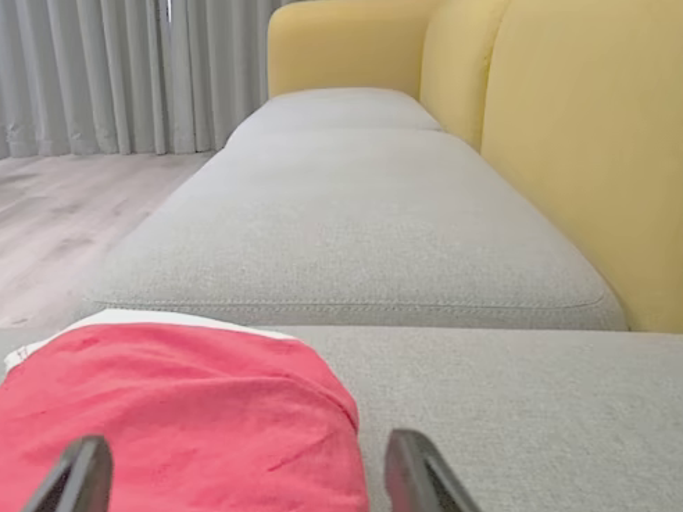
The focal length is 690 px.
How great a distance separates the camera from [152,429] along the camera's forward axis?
24.8 cm

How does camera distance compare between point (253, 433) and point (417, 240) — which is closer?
point (253, 433)

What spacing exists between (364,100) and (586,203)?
5.001 feet

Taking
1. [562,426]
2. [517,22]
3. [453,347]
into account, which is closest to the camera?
[562,426]

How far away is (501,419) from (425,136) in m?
1.18

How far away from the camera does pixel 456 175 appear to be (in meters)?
1.09

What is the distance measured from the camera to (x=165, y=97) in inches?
145.89

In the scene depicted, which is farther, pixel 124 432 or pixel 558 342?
pixel 558 342

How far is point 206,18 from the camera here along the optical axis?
3617mm

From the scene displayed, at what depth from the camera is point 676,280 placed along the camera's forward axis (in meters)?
0.67

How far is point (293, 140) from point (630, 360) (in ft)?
3.31

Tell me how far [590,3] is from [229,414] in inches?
35.94

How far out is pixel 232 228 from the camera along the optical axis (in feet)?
2.57

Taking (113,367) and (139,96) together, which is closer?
(113,367)

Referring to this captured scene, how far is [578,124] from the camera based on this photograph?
975 mm

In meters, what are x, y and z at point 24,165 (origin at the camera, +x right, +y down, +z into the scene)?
(-1.614, -0.472, 3.461)

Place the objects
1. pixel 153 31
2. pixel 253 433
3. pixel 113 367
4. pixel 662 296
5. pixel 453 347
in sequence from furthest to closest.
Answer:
pixel 153 31
pixel 662 296
pixel 453 347
pixel 113 367
pixel 253 433

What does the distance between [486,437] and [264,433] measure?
0.424ft

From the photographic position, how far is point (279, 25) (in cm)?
284.7

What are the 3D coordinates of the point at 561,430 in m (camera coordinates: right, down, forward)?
(0.108, 0.086, 0.345)

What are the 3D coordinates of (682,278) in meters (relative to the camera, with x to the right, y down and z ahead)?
(0.298, 0.024, 0.660)

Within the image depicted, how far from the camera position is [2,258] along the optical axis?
195.0cm

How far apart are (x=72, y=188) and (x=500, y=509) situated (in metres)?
2.91
